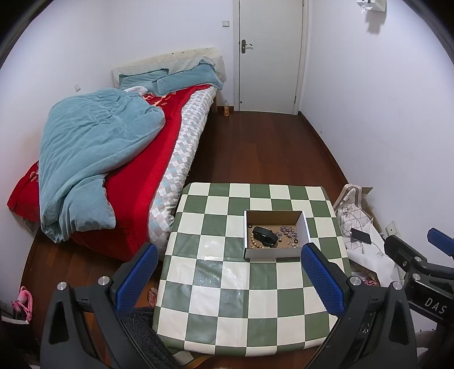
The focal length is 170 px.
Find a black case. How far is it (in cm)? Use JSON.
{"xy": [264, 236], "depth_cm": 46.3}
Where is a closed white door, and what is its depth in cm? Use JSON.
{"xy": [269, 57], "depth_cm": 162.7}
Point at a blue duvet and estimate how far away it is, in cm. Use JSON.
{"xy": [94, 158], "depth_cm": 52.9}
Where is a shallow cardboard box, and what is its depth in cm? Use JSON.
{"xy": [274, 253], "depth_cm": 43.2}
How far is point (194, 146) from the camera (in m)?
0.907
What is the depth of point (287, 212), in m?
0.491
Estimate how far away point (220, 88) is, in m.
1.765
